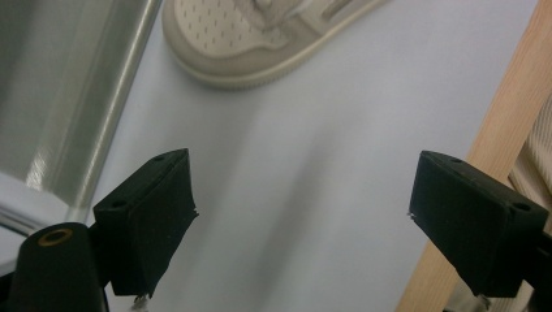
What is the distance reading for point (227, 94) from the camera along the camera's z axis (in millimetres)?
184

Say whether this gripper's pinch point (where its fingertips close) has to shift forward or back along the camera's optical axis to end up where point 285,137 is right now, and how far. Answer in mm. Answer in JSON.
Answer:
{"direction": "forward", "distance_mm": 68}

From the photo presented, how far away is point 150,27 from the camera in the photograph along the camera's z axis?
7.24 inches

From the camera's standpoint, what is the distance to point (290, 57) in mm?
170

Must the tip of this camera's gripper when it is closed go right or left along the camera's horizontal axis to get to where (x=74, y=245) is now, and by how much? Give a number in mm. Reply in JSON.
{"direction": "left", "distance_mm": 53}

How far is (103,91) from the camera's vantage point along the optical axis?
0.612 ft

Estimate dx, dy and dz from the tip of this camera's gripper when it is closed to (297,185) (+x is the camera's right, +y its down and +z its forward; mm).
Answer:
(4, 11, 69)

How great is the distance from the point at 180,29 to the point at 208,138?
0.073 meters

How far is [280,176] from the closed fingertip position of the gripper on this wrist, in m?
0.070

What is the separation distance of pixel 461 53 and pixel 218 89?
0.498ft

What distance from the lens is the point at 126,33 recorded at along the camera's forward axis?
0.183 meters

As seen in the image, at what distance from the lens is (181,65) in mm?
180

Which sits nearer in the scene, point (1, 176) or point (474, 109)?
point (474, 109)

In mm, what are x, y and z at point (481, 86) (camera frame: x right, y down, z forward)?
(124, -42, 169)

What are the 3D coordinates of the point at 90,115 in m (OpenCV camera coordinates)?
(-0.125, -0.028, 0.188)

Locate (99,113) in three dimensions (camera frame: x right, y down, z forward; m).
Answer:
(-0.118, -0.029, 0.188)

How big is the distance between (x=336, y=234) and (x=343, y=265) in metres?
0.021

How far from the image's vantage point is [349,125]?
0.177 meters

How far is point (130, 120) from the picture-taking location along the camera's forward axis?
7.49 inches

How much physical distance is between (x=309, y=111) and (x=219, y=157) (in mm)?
66

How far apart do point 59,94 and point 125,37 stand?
0.061m

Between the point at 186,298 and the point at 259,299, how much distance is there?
5.1cm

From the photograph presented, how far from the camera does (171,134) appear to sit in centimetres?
18.9
